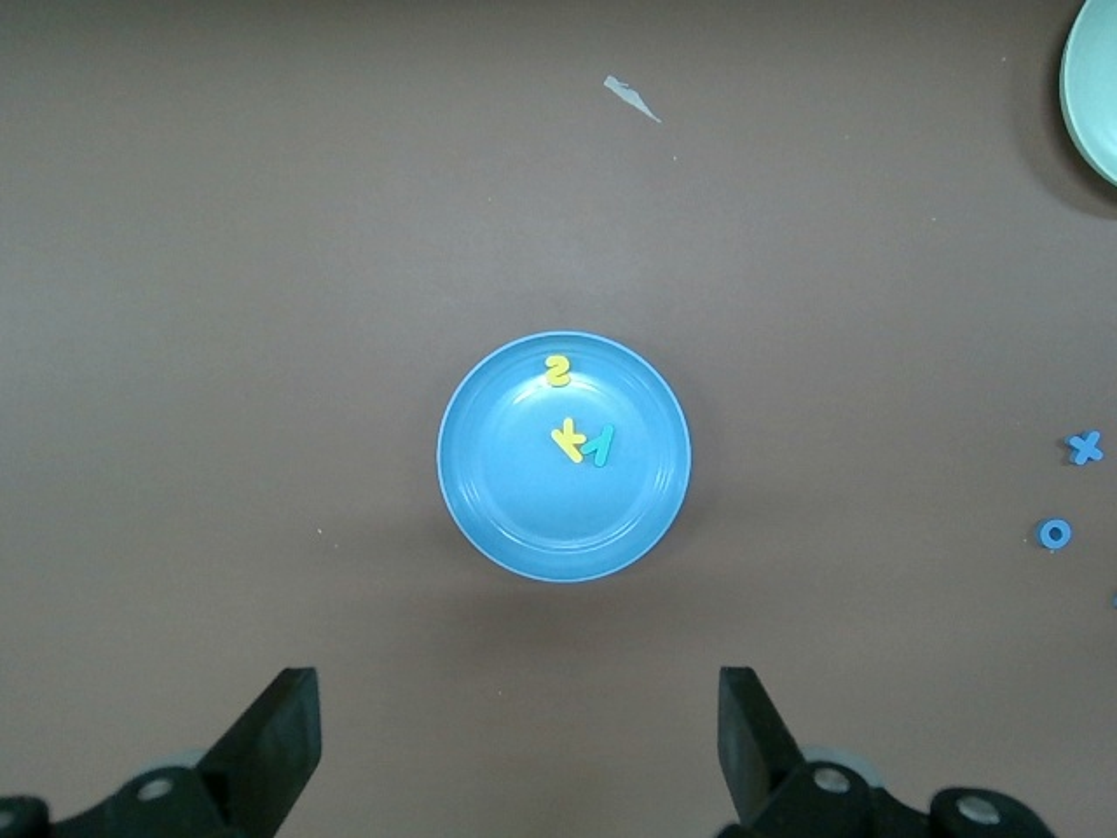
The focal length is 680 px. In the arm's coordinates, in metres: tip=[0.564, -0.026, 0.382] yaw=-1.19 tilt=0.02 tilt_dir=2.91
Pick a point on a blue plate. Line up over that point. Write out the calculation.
Blue plate: at (507, 508)
Going straight down, the gripper lands at: (558, 453)
Gap right in the image ~ -0.041 m
Gap up in the image ~ -0.044 m
Image right, in the arm's axes = (cos(yaw), sin(yaw)) = (cos(-1.19), sin(-1.19)) = (0.372, -0.928)
Image up, in the arm's axes = (-sin(yaw), cos(yaw)) = (0.928, 0.372)
Move = gap right * image right + gap up * image up = -0.041 * (0.372, -0.928) + (-0.044) * (0.928, 0.372) = (-0.056, 0.022) m
Goal = tip + move = (0.564, -0.026) + (-0.056, 0.022) = (0.508, -0.004) m
Length of the move = sqrt((-0.056)**2 + 0.022**2) = 0.060 m
Lined up already (within 0.02 m)? 0.060 >= 0.02, so no
